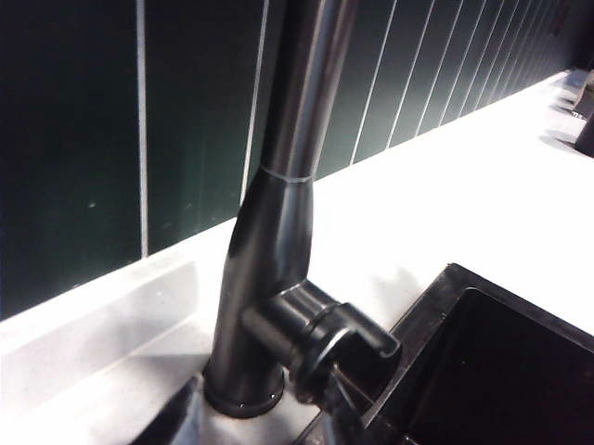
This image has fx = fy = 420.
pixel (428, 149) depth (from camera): 21.0 inches.
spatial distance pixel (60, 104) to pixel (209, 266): 5.4 inches.
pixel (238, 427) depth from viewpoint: 9.0 inches.
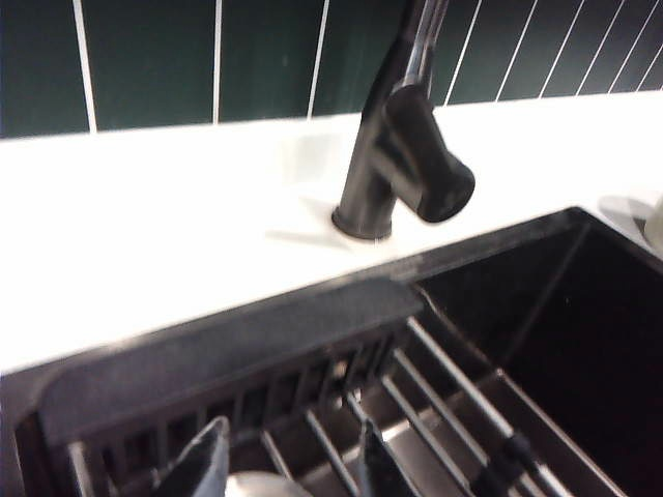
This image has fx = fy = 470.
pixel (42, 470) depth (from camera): 7.6 inches.
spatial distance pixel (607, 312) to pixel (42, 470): 17.5 inches.
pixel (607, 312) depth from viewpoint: 17.2 inches.
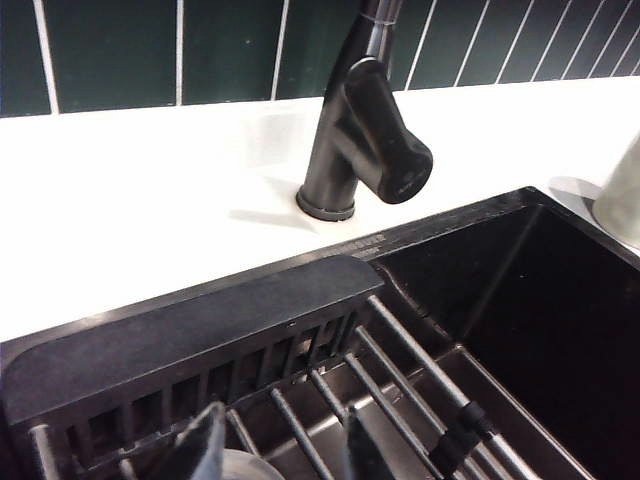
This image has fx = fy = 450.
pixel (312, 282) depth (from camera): 11.3 inches.
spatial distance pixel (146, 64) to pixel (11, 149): 3.7 inches.
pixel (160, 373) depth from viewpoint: 8.7 inches.
